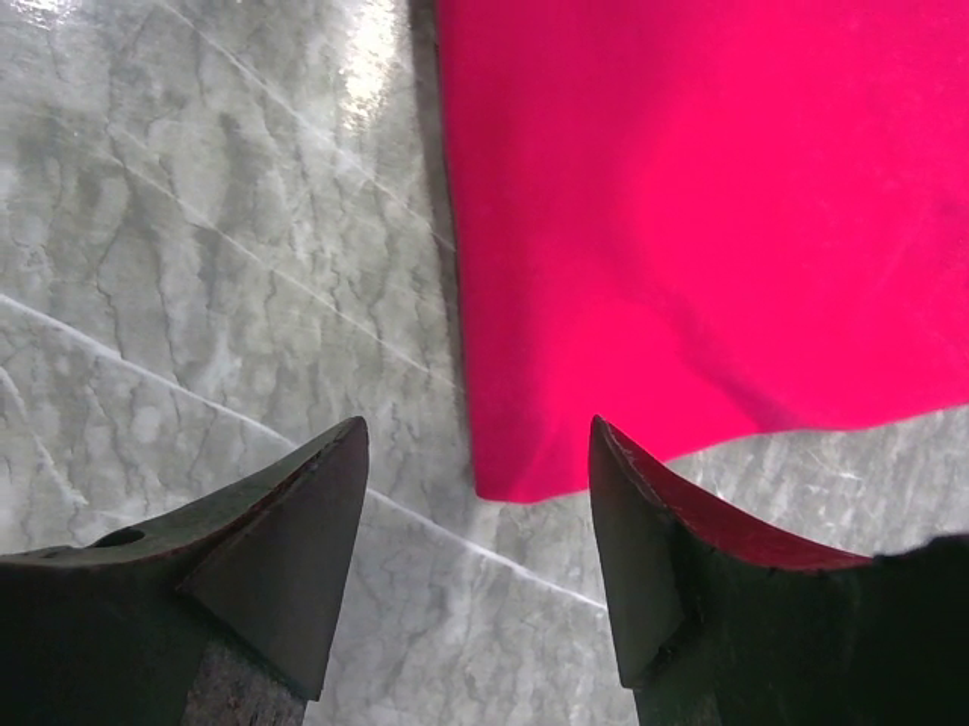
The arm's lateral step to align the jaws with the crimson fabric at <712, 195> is 7 cm to the right.
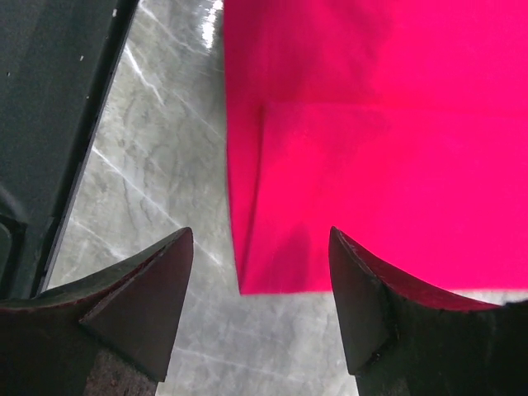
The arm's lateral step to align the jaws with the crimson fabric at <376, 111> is 6 cm to the right.
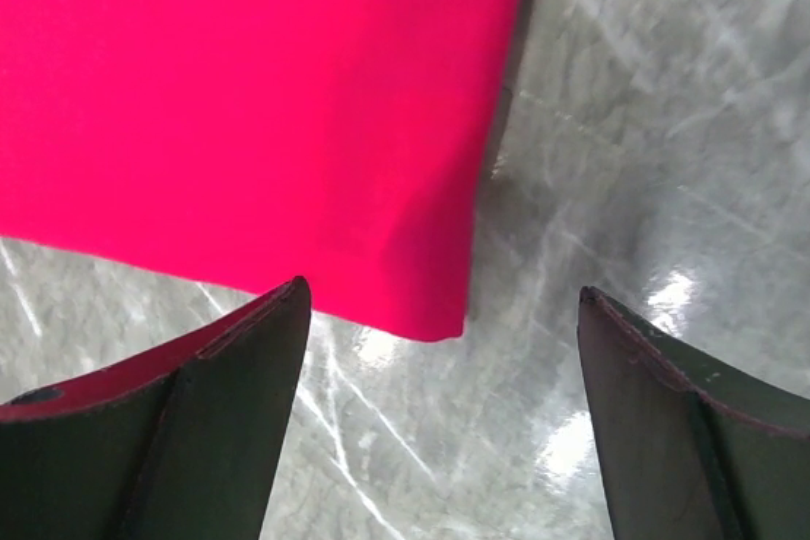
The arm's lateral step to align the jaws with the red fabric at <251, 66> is 7 cm to the left.
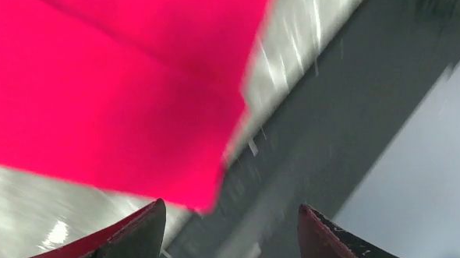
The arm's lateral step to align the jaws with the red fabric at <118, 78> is 7 cm to the left.
